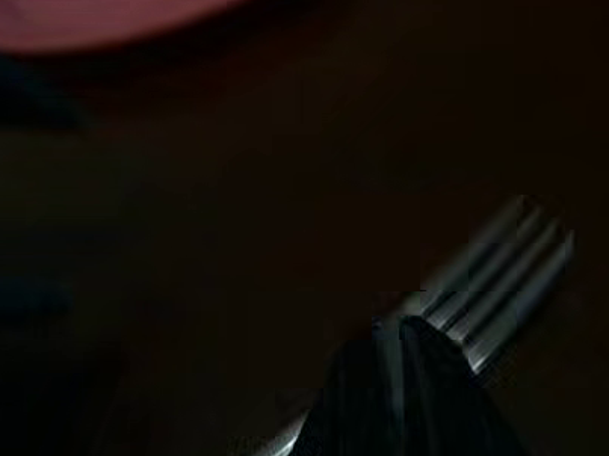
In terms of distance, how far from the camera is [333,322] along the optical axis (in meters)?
0.126

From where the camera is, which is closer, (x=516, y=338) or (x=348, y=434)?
(x=348, y=434)

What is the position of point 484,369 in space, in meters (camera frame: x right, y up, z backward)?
(0.033, -0.026, -0.111)

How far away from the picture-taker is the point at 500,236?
129mm

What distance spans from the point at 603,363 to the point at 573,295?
15 millimetres

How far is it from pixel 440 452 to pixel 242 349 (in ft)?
0.203

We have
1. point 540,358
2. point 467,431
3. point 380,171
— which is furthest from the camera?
point 380,171

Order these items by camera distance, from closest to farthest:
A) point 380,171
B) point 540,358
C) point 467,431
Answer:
point 467,431 → point 540,358 → point 380,171

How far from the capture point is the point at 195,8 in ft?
0.691

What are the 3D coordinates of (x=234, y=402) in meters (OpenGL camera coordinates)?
(-0.013, -0.034, -0.116)

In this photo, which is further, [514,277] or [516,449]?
[514,277]

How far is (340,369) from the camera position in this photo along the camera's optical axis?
90 millimetres

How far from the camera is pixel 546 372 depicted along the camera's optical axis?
0.354ft

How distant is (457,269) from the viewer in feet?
0.413

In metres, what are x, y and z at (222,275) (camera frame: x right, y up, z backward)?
(-0.019, -0.011, -0.139)

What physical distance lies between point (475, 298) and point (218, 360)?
53 mm

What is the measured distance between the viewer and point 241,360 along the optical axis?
0.403ft

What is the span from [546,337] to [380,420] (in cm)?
5.1

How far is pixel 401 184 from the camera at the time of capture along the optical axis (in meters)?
0.148

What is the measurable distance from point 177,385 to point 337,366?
4.3cm

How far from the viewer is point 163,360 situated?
12.6 cm

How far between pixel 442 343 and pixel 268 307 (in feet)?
0.158

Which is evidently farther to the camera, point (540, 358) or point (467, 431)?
point (540, 358)
